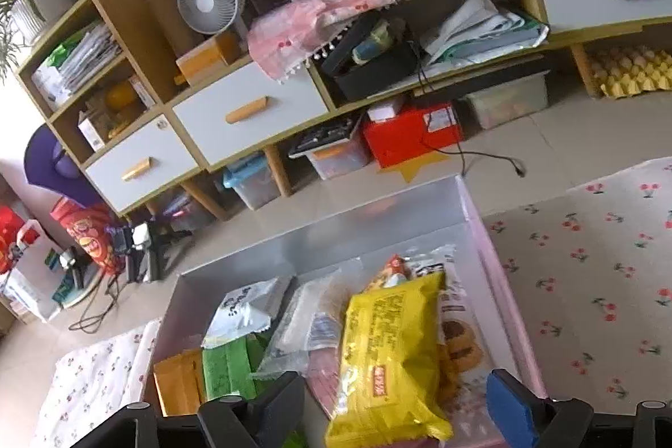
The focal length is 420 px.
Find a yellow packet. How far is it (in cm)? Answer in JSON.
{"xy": [387, 404], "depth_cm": 18.2}
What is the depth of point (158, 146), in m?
0.972
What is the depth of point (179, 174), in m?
1.044
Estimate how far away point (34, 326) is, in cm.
145.3
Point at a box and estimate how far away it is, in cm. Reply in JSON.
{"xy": [415, 132], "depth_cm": 99.0}
